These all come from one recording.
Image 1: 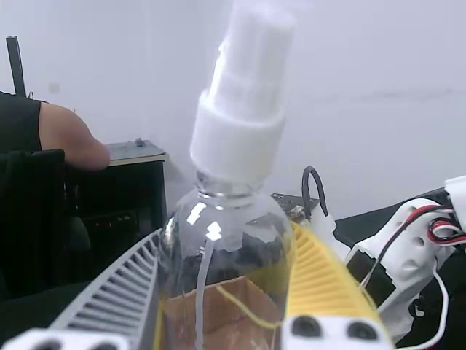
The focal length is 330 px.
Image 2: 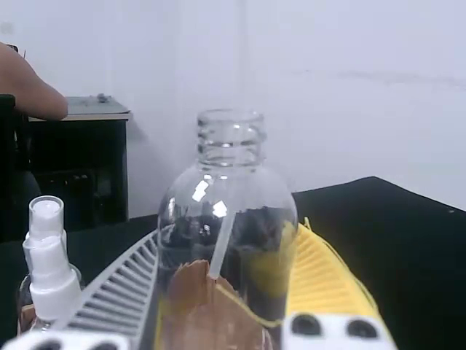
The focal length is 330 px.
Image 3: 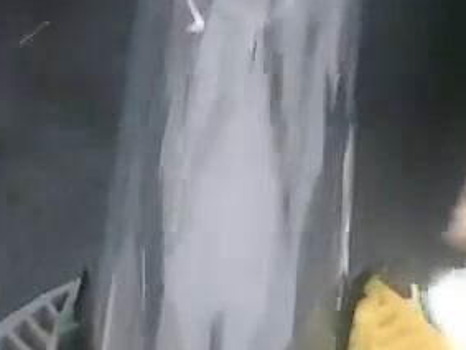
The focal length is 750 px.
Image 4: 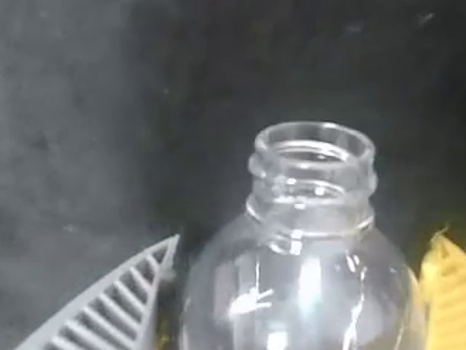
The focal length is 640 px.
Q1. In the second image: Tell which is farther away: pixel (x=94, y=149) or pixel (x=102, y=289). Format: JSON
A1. {"estimate": "pixel (x=94, y=149)"}

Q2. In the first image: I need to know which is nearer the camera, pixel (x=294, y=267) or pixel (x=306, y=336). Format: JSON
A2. {"estimate": "pixel (x=306, y=336)"}

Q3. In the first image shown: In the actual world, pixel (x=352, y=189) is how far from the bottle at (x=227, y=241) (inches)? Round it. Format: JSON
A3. {"estimate_in": 35}

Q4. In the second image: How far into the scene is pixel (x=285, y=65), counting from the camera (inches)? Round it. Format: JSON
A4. {"estimate_in": 40}

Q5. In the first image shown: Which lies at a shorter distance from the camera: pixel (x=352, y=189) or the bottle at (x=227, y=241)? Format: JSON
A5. {"estimate": "bottle at (x=227, y=241)"}

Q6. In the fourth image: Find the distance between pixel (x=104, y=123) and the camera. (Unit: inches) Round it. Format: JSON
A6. {"estimate_in": 5}

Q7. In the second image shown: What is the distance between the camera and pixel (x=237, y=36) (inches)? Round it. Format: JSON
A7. {"estimate_in": 48}

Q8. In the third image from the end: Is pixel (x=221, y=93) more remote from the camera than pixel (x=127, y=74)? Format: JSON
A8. {"estimate": false}

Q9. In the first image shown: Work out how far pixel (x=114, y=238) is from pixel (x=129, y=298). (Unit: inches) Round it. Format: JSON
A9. {"estimate_in": 73}

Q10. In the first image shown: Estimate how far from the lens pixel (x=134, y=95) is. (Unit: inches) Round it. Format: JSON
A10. {"estimate_in": 74}

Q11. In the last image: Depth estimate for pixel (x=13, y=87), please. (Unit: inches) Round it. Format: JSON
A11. {"estimate_in": 5}

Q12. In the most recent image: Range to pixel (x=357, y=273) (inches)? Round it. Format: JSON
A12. {"estimate_in": 4}

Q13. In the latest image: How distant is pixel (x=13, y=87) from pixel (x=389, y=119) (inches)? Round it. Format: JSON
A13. {"estimate_in": 3}

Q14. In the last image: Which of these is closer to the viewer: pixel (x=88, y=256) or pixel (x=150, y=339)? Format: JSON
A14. {"estimate": "pixel (x=150, y=339)"}

